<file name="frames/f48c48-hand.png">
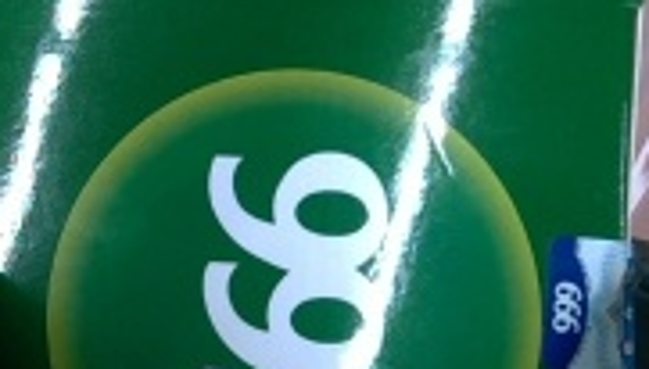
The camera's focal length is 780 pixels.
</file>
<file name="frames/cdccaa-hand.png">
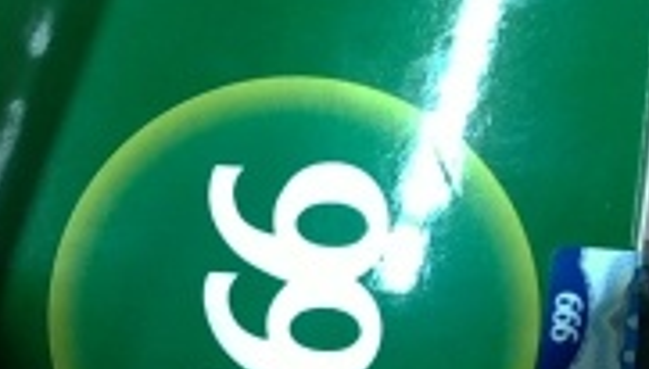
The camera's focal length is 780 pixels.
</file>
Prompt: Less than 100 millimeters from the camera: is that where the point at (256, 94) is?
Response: Yep.

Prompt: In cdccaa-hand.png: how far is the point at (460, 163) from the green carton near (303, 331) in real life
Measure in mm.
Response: 23 millimeters.

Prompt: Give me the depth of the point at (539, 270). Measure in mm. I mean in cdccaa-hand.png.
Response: 80 millimeters.

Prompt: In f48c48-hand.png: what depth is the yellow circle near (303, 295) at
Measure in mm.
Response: 76 millimeters.

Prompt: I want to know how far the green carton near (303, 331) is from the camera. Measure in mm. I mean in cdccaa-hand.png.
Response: 78 millimeters.

